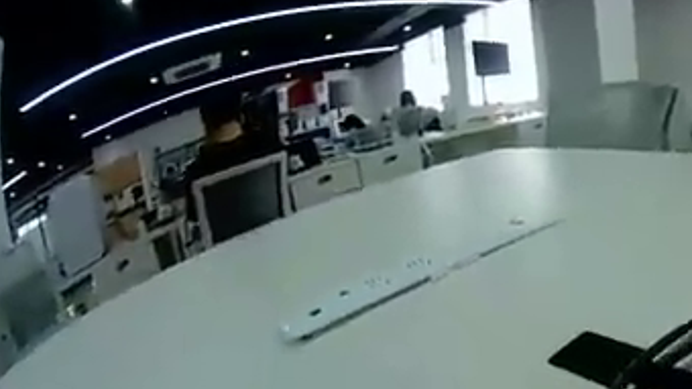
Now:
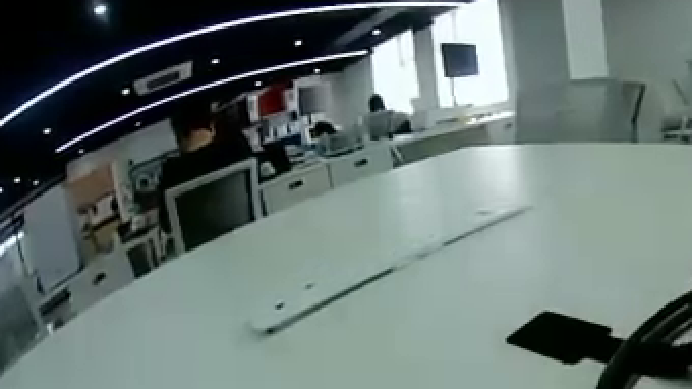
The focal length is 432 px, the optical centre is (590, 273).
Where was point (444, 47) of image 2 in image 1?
[476, 46]
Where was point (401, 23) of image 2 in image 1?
[433, 20]
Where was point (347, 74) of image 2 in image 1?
[377, 69]
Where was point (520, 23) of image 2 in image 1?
[551, 23]
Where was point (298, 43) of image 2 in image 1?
[328, 37]
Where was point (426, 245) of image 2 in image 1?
[462, 256]
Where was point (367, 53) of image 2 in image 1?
[398, 49]
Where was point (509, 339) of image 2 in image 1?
[551, 360]
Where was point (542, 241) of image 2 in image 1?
[575, 254]
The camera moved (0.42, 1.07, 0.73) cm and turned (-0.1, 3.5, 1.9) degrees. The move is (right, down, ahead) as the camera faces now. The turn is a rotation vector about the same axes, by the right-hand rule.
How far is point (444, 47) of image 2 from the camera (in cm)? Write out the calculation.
In image 1: (476, 46)
Lens distortion: too large to triangulate
Estimated depth ≈ 312.9 cm
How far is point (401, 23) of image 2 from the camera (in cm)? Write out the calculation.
In image 1: (433, 20)
Lens distortion: too large to triangulate
Estimated depth ≈ 521.0 cm
